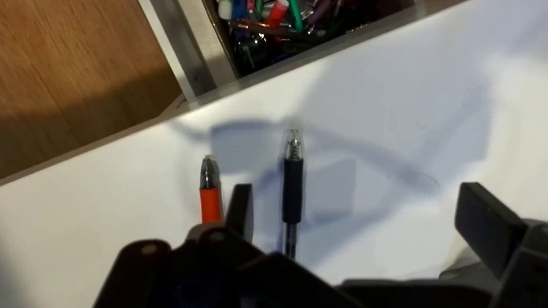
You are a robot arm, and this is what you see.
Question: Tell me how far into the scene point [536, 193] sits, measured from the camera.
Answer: It's roughly 23.4 centimeters from the lens.

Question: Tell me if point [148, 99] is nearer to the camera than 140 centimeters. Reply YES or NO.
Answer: YES

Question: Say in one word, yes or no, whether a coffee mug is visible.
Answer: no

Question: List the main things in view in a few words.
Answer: pens, a white surface, an open drawer, wooden floor, black gripper

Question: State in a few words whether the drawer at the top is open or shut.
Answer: it is open

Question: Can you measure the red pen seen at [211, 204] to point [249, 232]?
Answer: I'd say 7.1 centimeters.

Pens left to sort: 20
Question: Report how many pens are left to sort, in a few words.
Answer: 20 pens

